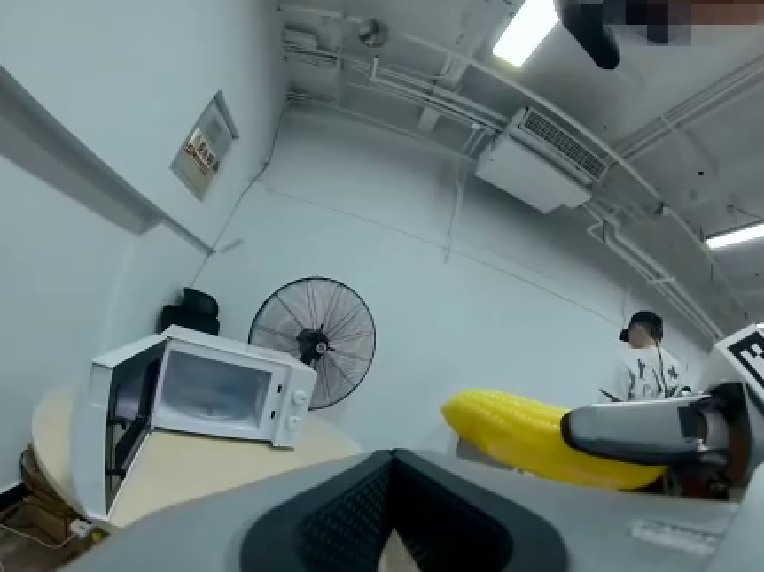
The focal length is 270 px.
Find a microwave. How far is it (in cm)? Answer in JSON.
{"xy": [179, 379], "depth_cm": 58.9}
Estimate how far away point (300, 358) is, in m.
1.54
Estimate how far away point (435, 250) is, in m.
2.26
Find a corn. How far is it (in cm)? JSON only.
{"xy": [511, 429], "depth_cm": 15.1}
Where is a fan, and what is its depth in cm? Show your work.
Location: (314, 319)
Endpoints: (278, 291), (360, 379)
Apparent size = sqrt((360 - 278)^2 + (379 - 291)^2) = 120 px
Physical size: about 71.5 cm
Depth = focal length * physical size / apparent size = 270 * 71.5 / 120 = 160.9 cm
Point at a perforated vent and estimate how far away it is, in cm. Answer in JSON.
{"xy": [534, 124], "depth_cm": 153.3}
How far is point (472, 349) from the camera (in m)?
2.29
